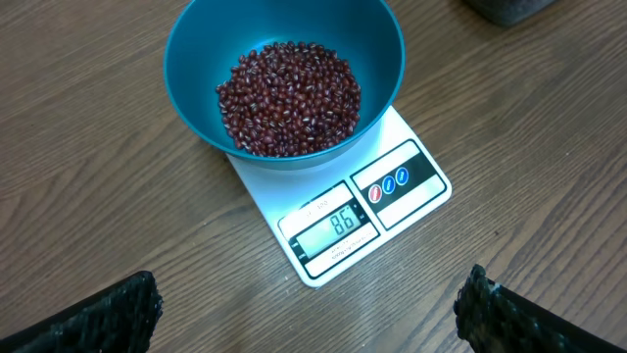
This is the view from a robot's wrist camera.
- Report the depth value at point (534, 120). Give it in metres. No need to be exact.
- Depth: 0.31 m.
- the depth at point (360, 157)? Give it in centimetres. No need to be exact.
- It's about 28 cm away.
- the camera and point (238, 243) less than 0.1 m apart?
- no
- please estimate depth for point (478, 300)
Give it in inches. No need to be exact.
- It's 3 in away.
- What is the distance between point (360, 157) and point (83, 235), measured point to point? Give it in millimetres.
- Roughly 255 mm.
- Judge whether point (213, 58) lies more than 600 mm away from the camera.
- no
